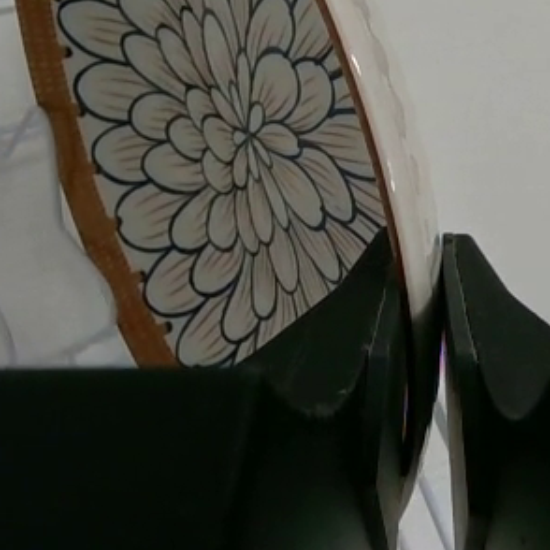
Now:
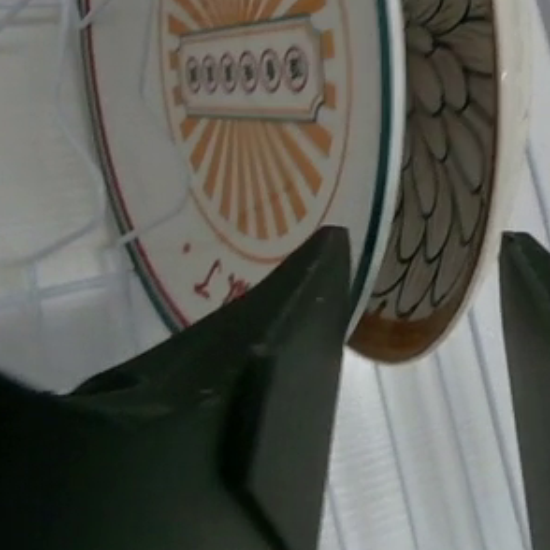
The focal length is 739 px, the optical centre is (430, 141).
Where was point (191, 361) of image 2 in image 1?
on the gripper
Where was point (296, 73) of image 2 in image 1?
moved
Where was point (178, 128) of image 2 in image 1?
moved
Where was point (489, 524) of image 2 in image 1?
out of view
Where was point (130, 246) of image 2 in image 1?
out of view
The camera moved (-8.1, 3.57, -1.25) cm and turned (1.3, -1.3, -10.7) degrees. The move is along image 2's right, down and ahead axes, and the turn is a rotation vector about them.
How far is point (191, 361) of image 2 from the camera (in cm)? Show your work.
In image 1: it moves with the camera, so can't triangulate
Depth by eye ≈ 8.1 cm
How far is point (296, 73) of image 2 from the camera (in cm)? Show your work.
In image 1: it moved, so can't triangulate
Depth by eye ≈ 19.4 cm
